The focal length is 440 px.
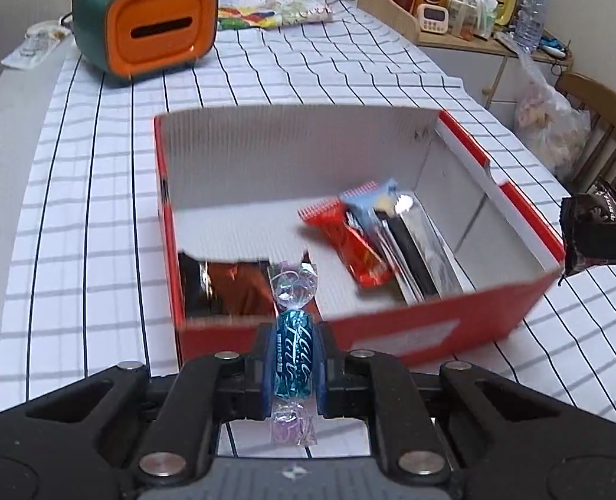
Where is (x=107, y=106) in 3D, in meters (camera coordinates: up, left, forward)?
(0.192, 0.270, 0.530)

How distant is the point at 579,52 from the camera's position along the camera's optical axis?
1011 mm

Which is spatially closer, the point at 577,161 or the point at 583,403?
the point at 583,403

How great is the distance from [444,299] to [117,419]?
0.687 ft

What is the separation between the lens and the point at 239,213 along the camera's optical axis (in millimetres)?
427

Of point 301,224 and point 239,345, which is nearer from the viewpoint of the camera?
point 239,345

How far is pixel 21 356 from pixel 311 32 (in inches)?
30.90

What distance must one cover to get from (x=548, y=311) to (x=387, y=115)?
25.9 cm

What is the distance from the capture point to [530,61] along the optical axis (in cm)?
92.5

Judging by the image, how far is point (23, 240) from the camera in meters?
0.357

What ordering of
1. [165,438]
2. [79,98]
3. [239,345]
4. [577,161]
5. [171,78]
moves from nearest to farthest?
[165,438] → [239,345] → [79,98] → [171,78] → [577,161]

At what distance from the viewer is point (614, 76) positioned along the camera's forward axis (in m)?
0.924

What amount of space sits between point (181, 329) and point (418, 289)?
0.685ft

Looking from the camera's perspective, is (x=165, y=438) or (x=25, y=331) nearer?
(x=165, y=438)

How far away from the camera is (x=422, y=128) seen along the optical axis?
0.435m

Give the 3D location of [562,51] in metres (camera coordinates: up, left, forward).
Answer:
(0.560, -0.739, 1.025)

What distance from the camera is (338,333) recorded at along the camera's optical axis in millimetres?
241

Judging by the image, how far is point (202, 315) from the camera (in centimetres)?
32.0

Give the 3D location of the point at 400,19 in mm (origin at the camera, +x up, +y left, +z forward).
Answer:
(501, -207, 857)

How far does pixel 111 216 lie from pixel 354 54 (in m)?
0.582

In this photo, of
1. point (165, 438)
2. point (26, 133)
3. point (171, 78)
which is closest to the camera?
point (165, 438)

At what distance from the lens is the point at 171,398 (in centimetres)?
7.9

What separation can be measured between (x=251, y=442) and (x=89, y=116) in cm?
45.0
